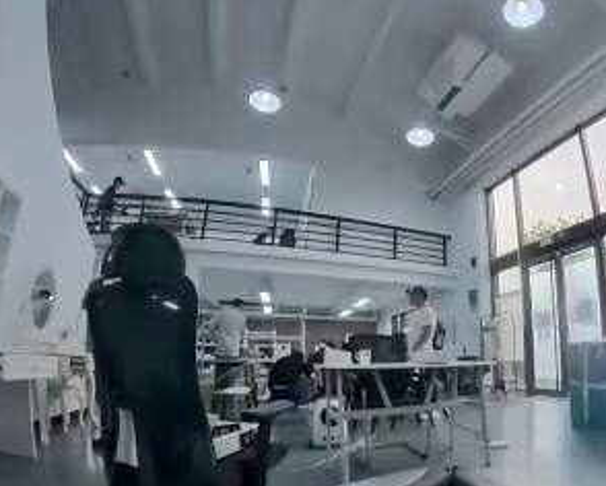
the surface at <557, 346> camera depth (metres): 3.37
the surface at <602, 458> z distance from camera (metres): 1.07
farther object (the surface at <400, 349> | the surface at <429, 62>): surface at <429, 62>
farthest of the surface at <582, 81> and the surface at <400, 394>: surface at <582, 81>
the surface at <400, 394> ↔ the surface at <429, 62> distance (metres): 5.69
